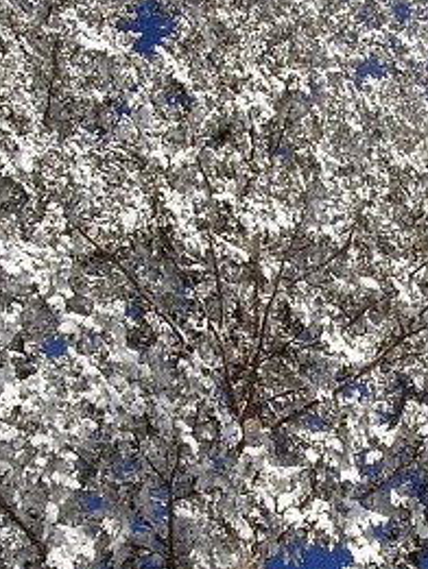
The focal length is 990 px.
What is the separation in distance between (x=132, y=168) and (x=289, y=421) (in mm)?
2483

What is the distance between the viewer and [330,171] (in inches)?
290

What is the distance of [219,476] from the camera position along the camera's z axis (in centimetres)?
676

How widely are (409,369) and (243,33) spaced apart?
11.2 feet

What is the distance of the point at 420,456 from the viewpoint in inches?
313

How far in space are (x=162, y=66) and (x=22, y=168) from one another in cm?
136

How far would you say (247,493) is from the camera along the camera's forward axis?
6.90m

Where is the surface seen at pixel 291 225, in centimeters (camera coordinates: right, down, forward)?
(57, -43, 722)

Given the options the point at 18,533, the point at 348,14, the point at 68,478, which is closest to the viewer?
the point at 68,478

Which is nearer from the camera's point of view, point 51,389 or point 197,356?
point 51,389

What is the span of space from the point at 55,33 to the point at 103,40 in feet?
12.1

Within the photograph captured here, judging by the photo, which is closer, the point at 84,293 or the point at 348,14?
the point at 84,293

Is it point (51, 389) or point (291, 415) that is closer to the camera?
point (51, 389)

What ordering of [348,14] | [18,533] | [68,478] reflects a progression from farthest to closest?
[348,14]
[18,533]
[68,478]

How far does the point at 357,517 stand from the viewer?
6865 mm

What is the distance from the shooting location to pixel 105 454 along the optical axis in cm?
679

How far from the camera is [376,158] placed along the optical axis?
8.07 metres

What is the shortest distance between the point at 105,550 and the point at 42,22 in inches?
327

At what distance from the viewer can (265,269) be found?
292 inches

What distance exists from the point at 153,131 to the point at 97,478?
104 inches

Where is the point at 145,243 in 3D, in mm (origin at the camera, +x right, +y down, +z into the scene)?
(-522, -313, 7732)

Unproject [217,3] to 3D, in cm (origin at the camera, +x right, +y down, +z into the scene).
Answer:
(6, -318, 1151)

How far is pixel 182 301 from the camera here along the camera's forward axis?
8.20 m
